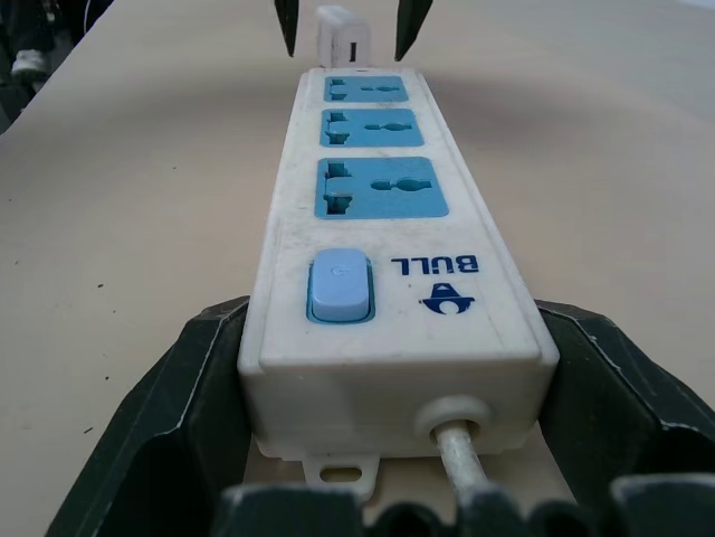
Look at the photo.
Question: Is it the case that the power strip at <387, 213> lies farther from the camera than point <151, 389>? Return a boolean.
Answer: true

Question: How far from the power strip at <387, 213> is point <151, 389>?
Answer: Estimated: 6.4 cm.

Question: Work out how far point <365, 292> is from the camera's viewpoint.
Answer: 7.9 cm.

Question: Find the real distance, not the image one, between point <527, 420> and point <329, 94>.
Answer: Best guess: 13.6 cm.

